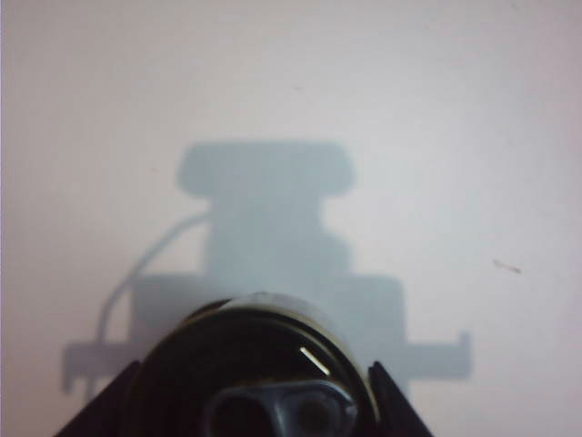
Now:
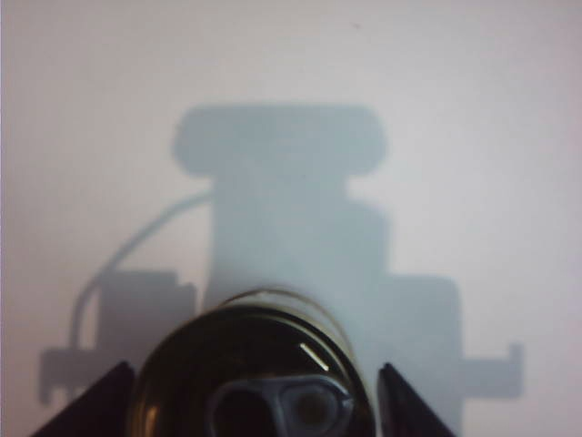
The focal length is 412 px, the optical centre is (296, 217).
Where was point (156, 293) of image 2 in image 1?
[163, 295]
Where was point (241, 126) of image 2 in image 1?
[232, 159]
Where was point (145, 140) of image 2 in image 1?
[154, 171]
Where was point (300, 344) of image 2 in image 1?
moved
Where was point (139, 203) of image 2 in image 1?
[149, 222]
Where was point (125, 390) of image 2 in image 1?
on the gripper
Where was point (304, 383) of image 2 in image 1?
moved
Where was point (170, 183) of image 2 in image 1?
[175, 205]
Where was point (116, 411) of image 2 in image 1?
on the gripper
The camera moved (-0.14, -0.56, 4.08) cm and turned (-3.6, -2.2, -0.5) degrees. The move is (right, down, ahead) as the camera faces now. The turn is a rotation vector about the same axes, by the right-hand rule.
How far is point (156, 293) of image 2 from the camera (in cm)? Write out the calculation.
Same point in image 1: (163, 295)
Lens distortion: small
Corrected for the turn = (163, 295) rotated by (3.6, 2.2, 0.5) degrees = (181, 267)
Parallax in y = 267 - 293 = -26 px
Pixels from centre = 267 - 217 = 50 px
Depth = (focal length * move down - pixels from centre * move ahead) / parallax = (412 * (-0.56) - 50 * 4.08) / (-26) = (-230.72 - 204) / (-26) = -434.72 / (-26) = 16.7 cm
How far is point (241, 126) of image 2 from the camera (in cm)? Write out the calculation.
Same point in image 1: (232, 159)
Lens distortion: small
Corrected for the turn = (232, 159) rotated by (3.6, 2.2, 0.5) degrees = (248, 132)
Parallax in x = 248 - 241 = 7 px, too small to triangulate
Depth by eye: about 16.9 cm
